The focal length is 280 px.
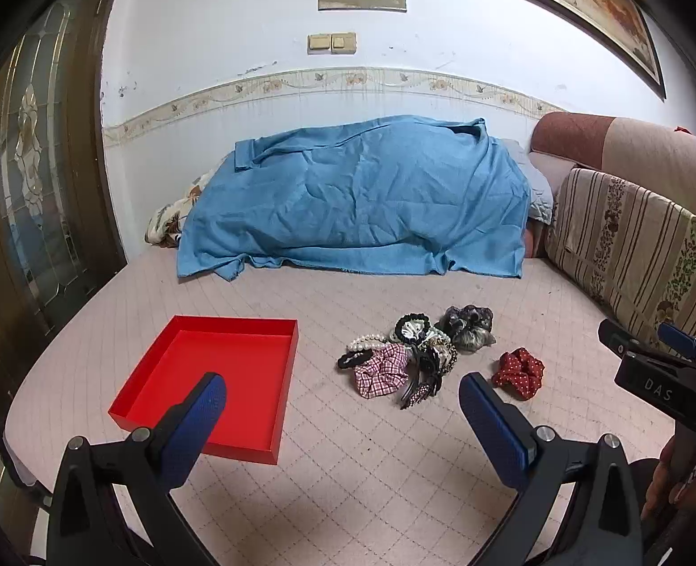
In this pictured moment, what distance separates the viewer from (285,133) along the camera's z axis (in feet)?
2.789

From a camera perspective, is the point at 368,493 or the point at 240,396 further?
the point at 240,396

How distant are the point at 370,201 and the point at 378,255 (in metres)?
0.135

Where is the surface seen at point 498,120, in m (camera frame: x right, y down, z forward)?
(0.585, -0.642, 0.816)

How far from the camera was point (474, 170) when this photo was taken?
0.631 meters

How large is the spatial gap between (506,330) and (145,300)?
2.595 feet

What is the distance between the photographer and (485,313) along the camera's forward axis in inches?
16.84

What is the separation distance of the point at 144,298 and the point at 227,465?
0.503 m

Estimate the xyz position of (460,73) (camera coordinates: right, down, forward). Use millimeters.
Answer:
(419, -786, 740)

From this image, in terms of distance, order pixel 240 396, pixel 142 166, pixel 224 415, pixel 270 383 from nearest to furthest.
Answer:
pixel 224 415 → pixel 240 396 → pixel 270 383 → pixel 142 166

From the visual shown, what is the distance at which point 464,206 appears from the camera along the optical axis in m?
0.649

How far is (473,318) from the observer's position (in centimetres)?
42.8

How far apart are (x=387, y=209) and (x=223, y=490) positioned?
637 millimetres

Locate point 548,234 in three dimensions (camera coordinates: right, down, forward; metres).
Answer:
(0.636, -0.163, 0.692)

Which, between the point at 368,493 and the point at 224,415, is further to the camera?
the point at 224,415

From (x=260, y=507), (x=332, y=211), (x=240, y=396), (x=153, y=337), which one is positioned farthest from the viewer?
(x=332, y=211)

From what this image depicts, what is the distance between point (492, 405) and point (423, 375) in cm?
29.5

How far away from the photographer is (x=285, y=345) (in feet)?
1.393

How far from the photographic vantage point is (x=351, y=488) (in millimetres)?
223

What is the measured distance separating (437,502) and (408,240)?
1.940ft

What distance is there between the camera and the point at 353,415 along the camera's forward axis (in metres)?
0.314

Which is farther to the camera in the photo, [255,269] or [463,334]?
[255,269]

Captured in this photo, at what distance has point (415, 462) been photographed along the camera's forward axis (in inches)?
9.82
